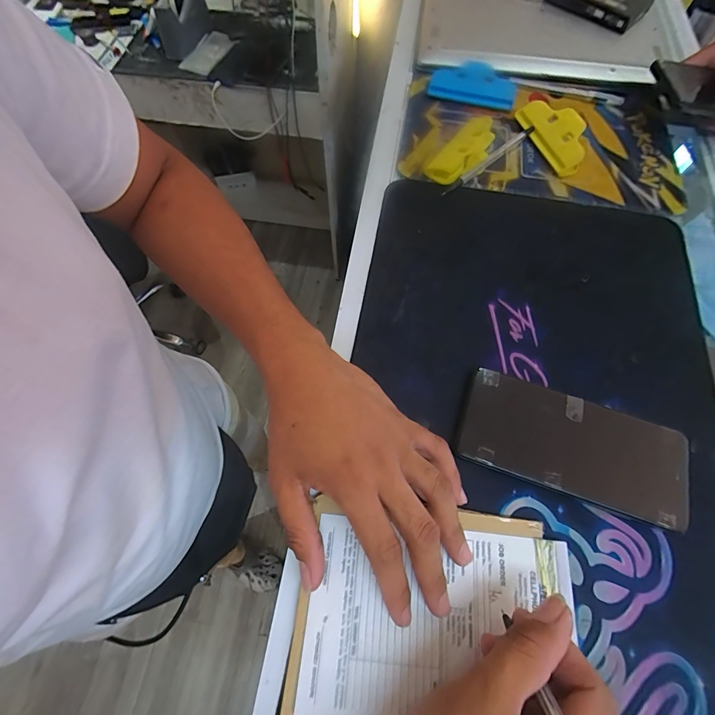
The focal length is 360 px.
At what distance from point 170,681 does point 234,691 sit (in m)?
0.20

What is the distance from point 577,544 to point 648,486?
0.214 ft

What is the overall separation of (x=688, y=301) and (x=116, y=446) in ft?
1.51

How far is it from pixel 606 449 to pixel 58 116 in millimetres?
427

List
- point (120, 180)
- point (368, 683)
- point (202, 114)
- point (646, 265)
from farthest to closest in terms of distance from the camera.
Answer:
1. point (202, 114)
2. point (646, 265)
3. point (120, 180)
4. point (368, 683)

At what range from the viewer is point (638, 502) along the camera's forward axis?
24.6cm

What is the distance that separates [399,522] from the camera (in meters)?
0.21

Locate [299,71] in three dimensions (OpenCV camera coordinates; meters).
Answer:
(-0.138, -0.678, 0.850)

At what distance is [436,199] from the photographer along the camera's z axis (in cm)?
37.3

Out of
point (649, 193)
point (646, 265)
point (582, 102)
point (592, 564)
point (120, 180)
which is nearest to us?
point (592, 564)

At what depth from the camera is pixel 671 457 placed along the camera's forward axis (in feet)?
0.84

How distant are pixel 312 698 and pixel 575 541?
0.19 metres

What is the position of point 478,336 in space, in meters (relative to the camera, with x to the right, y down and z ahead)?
(0.105, -0.018, 0.310)

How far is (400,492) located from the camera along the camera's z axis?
0.21 m

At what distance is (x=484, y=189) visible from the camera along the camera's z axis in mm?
386

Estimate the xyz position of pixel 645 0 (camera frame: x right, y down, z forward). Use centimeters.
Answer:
(37.6, -46.7, 46.7)

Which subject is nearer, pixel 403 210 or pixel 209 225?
pixel 209 225

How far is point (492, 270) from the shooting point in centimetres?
33.7

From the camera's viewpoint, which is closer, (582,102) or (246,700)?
(582,102)

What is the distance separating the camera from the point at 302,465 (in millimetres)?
222

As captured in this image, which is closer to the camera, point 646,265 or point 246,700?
point 646,265

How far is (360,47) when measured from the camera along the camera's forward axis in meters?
1.18

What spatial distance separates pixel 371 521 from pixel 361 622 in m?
0.07
